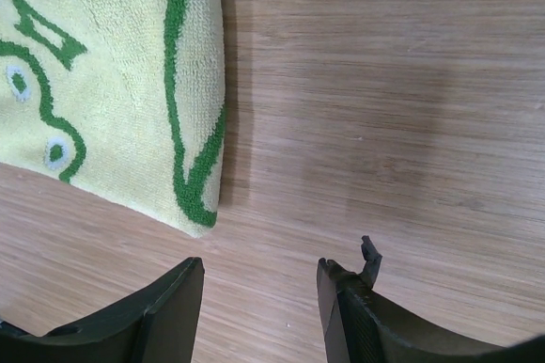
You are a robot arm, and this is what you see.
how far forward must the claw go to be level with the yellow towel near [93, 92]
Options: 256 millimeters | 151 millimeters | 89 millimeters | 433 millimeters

89 millimeters

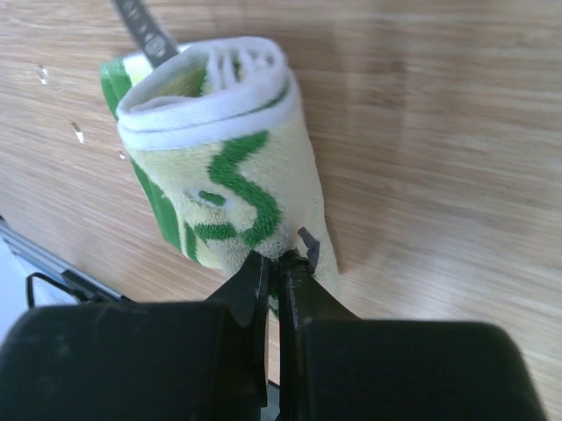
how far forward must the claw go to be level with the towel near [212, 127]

5 millimeters

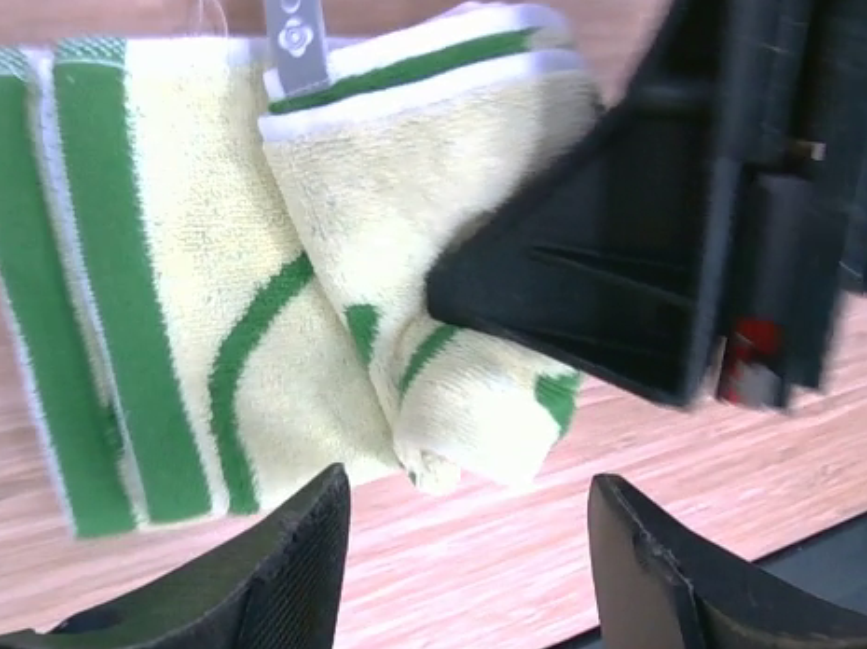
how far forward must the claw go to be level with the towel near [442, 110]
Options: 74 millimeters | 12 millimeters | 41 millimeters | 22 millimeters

74 millimeters

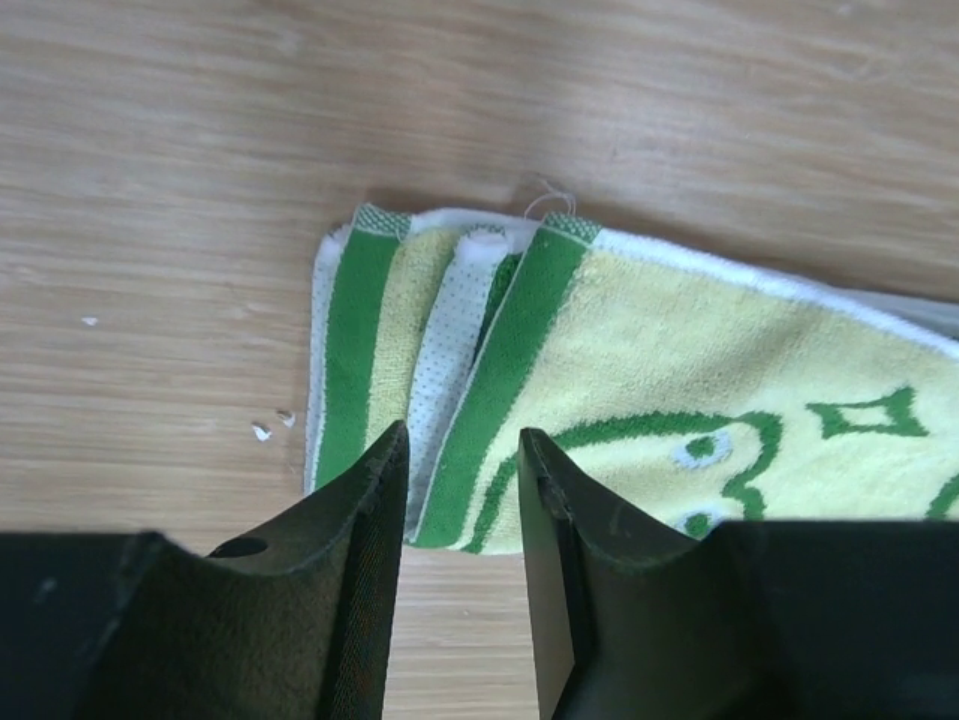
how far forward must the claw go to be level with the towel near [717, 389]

28 millimeters

